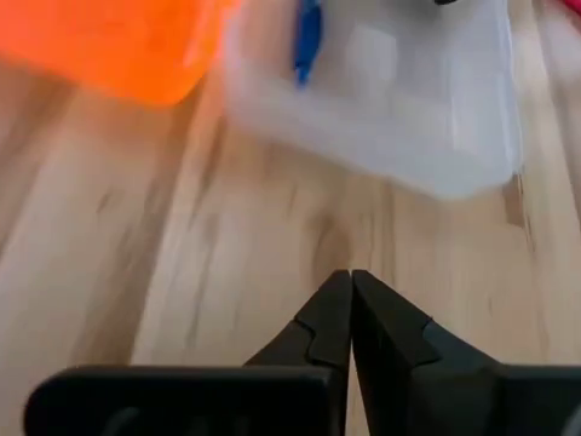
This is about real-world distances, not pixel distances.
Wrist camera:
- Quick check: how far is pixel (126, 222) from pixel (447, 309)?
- about 13.4cm
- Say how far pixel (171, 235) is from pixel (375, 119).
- about 11.4cm
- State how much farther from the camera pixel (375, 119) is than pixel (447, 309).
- about 2.7cm
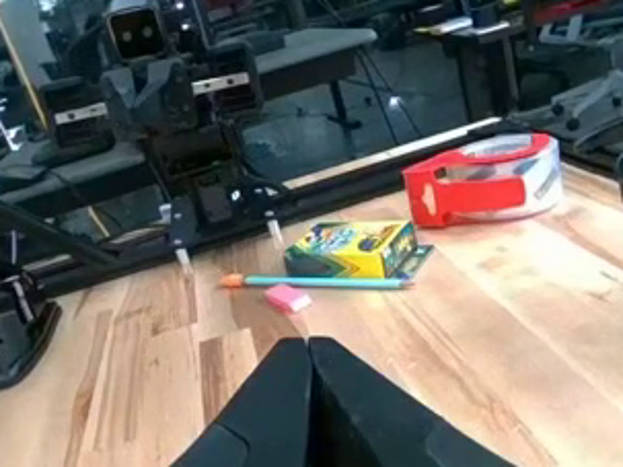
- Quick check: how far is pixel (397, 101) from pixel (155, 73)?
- about 315.5cm
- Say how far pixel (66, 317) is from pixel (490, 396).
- about 45.5cm
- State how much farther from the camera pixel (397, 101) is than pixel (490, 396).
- about 321.5cm
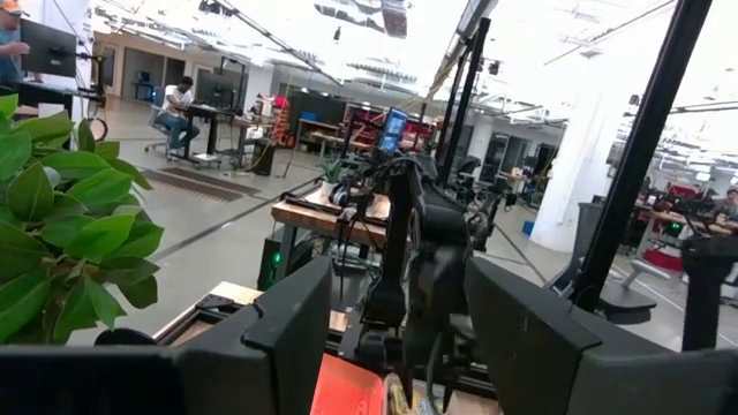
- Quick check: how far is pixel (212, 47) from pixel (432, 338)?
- about 605.1cm
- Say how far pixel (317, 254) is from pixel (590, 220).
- about 189.9cm
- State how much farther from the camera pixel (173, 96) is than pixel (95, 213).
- about 508.5cm
